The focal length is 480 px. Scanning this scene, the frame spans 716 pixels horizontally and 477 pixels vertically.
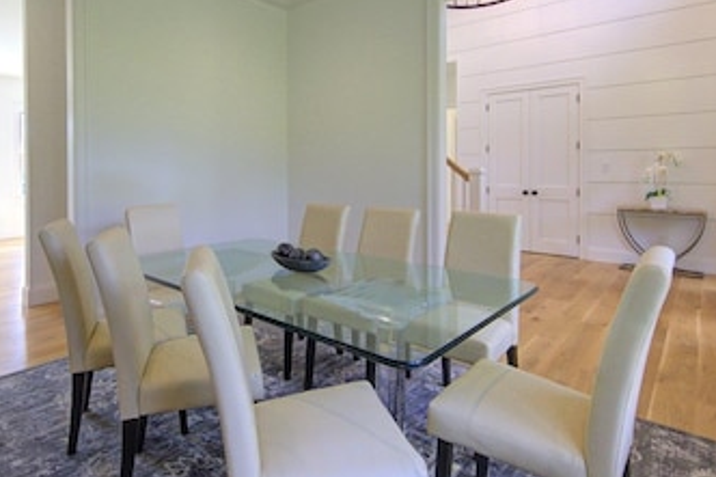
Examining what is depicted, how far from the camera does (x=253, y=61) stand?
14.1ft

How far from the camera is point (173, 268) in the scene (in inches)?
96.8

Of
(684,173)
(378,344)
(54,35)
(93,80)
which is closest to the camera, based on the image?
(378,344)

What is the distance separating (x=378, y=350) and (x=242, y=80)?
3.41 meters

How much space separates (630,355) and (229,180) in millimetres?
3562

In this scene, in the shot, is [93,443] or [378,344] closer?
[378,344]

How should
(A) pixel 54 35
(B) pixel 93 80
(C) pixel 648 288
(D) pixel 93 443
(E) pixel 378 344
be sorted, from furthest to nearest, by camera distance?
(A) pixel 54 35 > (B) pixel 93 80 > (D) pixel 93 443 > (E) pixel 378 344 > (C) pixel 648 288

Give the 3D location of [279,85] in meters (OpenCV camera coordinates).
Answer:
(-0.83, -1.58, 4.59)

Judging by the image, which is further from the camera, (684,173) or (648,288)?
(684,173)

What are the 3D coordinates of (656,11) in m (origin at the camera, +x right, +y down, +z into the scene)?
(3.28, -2.59, 5.47)

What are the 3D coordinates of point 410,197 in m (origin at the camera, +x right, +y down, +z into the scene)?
(0.39, -0.38, 4.00)

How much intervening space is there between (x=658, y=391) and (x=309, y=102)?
134 inches

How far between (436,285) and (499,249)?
0.48 meters

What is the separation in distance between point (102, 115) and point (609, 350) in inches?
131

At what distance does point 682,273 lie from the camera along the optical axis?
18.1ft

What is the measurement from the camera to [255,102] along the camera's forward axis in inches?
172

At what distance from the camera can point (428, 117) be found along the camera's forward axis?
12.5 ft

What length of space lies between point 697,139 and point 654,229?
106 cm

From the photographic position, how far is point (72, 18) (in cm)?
293

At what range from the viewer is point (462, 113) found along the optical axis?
22.7ft

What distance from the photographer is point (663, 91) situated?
5558 mm

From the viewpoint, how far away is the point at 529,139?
21.1 ft

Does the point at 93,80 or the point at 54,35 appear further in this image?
the point at 54,35
